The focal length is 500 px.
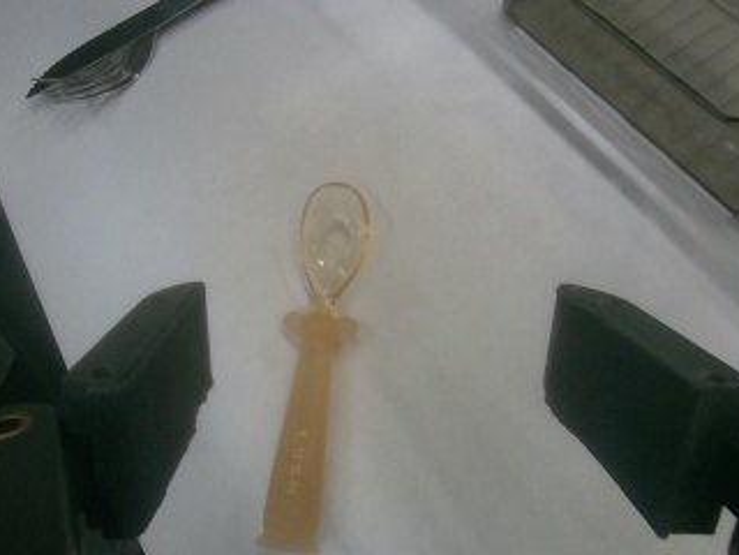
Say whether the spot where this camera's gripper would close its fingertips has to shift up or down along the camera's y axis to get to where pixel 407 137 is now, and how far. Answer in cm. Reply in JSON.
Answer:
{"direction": "up", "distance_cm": 6.7}

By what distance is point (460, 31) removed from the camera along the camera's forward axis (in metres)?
0.239

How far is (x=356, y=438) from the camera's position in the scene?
17.8 centimetres

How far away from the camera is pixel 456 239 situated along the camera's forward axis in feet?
0.666

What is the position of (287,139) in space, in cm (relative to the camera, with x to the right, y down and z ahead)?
(-3.7, -6.1, 22.2)

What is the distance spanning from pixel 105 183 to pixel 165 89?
0.055 meters

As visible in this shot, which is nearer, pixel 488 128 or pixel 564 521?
pixel 564 521

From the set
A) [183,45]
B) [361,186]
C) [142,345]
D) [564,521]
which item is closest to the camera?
[142,345]

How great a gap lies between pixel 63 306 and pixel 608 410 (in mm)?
201

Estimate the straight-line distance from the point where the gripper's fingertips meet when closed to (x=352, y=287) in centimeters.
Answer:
8.5

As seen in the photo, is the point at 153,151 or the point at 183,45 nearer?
the point at 153,151

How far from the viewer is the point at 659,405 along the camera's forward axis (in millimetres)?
74

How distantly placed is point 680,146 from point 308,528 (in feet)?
0.638

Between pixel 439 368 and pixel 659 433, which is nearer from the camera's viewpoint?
pixel 659 433

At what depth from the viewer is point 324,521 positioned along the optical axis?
0.557ft

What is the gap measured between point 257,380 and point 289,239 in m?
0.058

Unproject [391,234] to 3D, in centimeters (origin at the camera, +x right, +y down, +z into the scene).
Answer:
(0.8, -1.7, 20.5)

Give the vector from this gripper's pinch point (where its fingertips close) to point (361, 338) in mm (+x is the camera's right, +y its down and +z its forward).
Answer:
(-4, 17, 78)

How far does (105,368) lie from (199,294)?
29 millimetres

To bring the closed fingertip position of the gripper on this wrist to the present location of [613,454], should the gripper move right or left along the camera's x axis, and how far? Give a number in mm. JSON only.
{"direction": "right", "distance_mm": 39}

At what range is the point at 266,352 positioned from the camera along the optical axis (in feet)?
0.623

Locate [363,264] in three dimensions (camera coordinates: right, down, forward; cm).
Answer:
(-0.3, -0.5, 20.1)

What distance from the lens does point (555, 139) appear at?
217mm

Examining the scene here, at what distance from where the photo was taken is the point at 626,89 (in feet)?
0.672

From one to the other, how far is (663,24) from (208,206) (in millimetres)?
182

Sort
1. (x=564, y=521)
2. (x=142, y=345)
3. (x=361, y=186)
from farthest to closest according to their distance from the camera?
(x=361, y=186) → (x=564, y=521) → (x=142, y=345)

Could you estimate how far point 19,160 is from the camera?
0.224m
